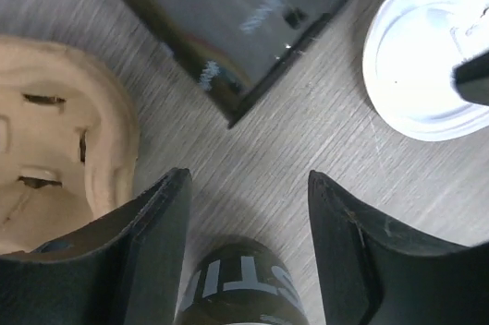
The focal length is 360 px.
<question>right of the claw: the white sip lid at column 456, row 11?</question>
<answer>Yes.</answer>
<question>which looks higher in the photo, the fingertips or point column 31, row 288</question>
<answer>The fingertips.</answer>
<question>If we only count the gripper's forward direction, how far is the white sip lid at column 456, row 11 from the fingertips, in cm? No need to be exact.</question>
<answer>Around 9 centimeters.</answer>
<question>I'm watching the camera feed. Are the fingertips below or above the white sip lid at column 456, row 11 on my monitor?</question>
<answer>Below.</answer>
